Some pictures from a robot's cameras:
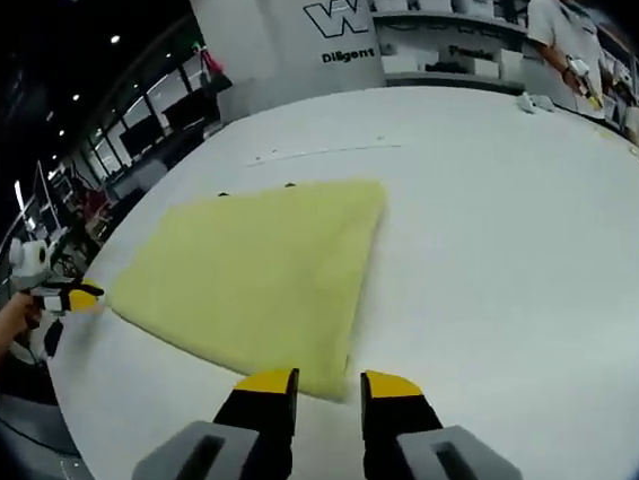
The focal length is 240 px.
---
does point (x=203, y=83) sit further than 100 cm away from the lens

yes

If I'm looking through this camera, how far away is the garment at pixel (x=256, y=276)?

20 cm

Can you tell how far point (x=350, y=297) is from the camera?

15 cm

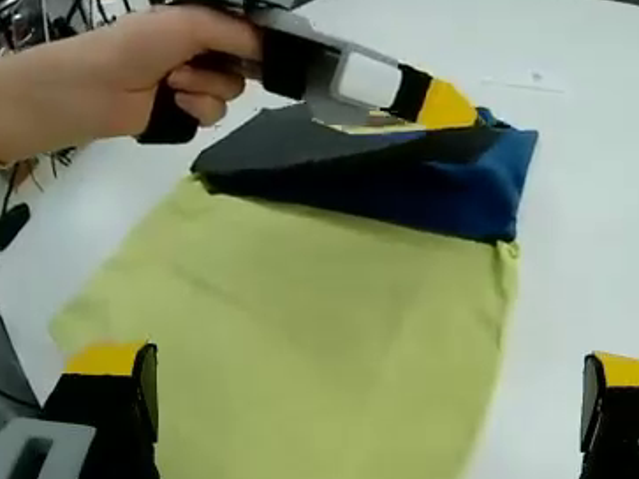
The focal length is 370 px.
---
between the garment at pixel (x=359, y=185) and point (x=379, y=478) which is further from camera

the garment at pixel (x=359, y=185)

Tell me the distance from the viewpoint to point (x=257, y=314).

26 cm

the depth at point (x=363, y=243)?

28 cm

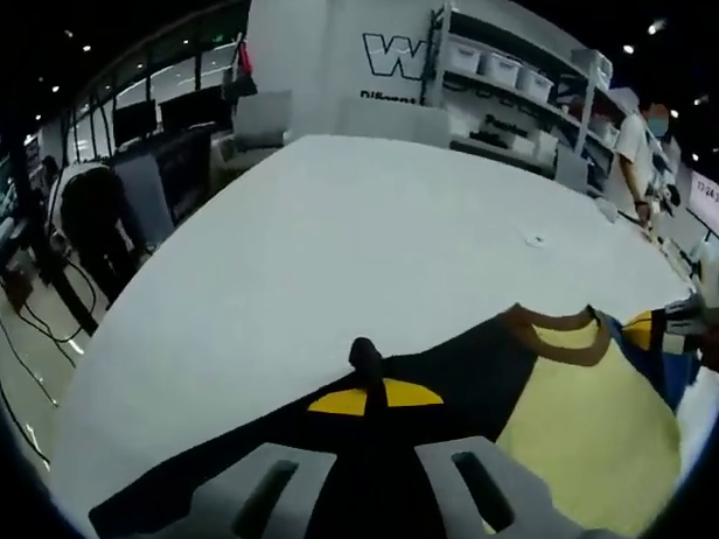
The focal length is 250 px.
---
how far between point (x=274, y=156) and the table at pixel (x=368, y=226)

37 cm

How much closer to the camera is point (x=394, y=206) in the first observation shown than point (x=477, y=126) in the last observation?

155 cm

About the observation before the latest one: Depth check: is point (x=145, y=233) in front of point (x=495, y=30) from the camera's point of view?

yes

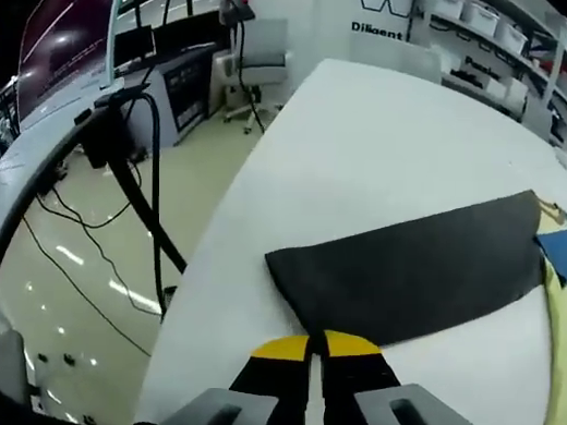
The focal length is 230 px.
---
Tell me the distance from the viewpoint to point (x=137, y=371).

71 cm

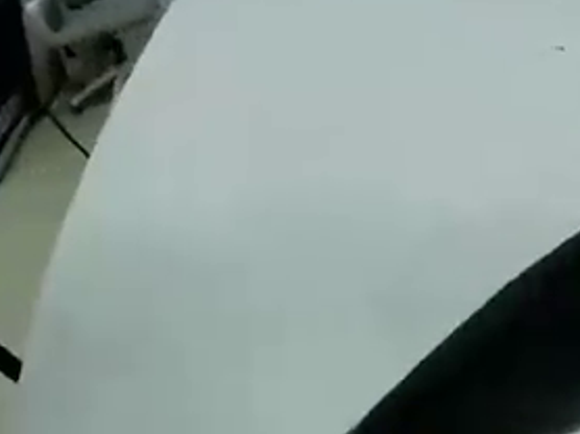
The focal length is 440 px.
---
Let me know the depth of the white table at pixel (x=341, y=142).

32 cm

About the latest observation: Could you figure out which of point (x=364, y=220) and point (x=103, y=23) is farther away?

point (x=103, y=23)

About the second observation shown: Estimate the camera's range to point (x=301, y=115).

44 cm

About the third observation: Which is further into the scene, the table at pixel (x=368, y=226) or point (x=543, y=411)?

the table at pixel (x=368, y=226)

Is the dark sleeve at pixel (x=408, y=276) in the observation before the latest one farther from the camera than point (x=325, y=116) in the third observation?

no

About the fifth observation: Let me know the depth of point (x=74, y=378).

22 cm

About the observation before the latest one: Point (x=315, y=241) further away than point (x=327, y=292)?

yes

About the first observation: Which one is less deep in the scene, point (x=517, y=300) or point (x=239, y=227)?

point (x=517, y=300)

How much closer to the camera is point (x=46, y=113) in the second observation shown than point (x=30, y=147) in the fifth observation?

174 cm

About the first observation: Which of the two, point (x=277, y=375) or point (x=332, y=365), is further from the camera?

point (x=332, y=365)

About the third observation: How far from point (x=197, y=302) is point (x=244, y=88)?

224 cm

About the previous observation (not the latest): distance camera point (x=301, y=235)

20 cm

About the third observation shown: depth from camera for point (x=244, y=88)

152 cm

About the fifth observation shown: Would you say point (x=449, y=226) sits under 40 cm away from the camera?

yes

